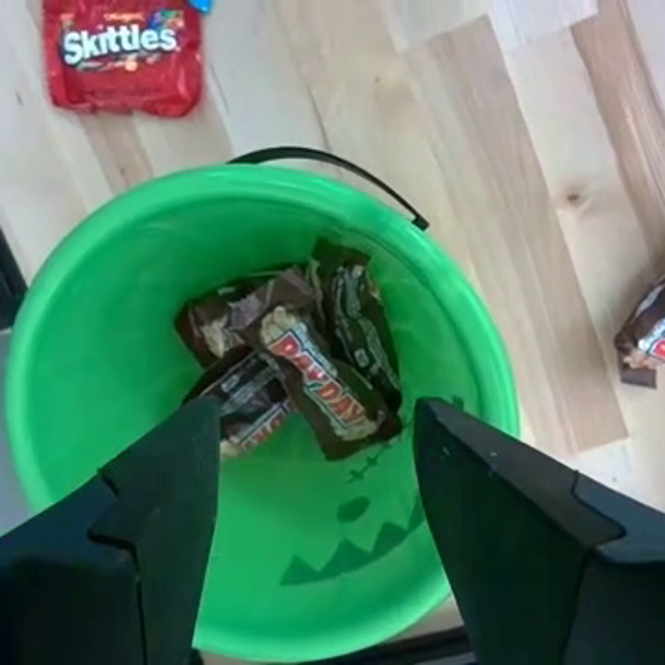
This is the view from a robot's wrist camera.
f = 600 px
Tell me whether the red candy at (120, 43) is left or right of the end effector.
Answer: left
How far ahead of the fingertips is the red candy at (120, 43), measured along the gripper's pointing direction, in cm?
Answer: 23.2
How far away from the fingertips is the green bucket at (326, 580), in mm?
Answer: 141
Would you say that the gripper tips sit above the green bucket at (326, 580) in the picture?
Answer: yes
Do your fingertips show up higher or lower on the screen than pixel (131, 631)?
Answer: higher
